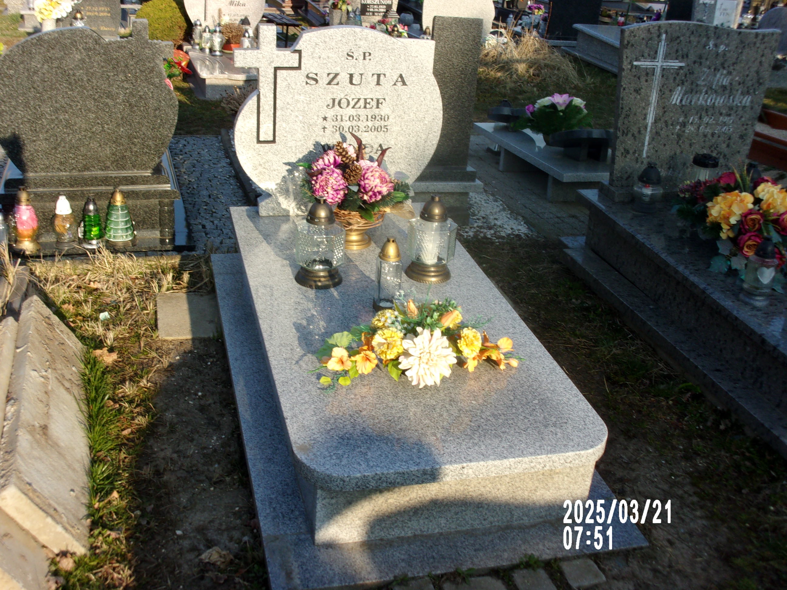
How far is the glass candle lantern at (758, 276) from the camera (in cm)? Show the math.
Edge pixels: (768, 237), (753, 305)
Physical size ≈ 22.9 cm
Size in the image = √((768 - 753)² + (305 - 237)²) = 70 px
Focal length ≈ 980 px
Depth = focal length × physical size / size in the image = 980 × 22.9 / 70 = 320.6 cm
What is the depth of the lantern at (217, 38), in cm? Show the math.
Edge pixels: (219, 25), (216, 55)
Physical size ≈ 22.6 cm
Size in the image = √((219 - 216)² + (55 - 25)²) = 30 px
Depth = focal length × physical size / size in the image = 980 × 22.6 / 30 = 738.3 cm
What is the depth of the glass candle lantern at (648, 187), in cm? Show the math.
Edge pixels: (650, 161), (649, 213)
Physical size ≈ 21.3 cm
Size in the image = √((650 - 649)² + (213 - 161)²) = 52 px
Depth = focal length × physical size / size in the image = 980 × 21.3 / 52 = 401.4 cm
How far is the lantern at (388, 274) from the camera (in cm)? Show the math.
Edge pixels: (393, 237), (387, 308)
Physical size ≈ 21.8 cm
Size in the image = √((393 - 387)² + (308 - 237)²) = 71 px
Depth = focal length × physical size / size in the image = 980 × 21.8 / 71 = 300.9 cm
